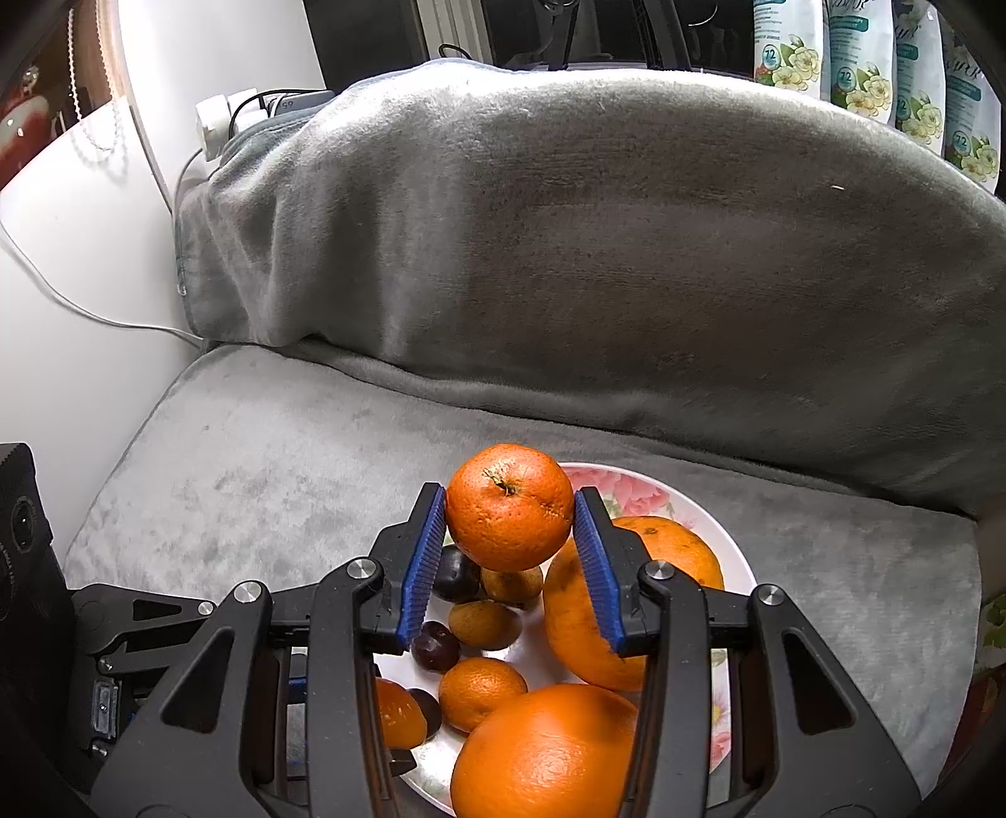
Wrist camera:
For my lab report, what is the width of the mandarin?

4 centimeters

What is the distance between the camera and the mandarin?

Close to 11 centimeters.

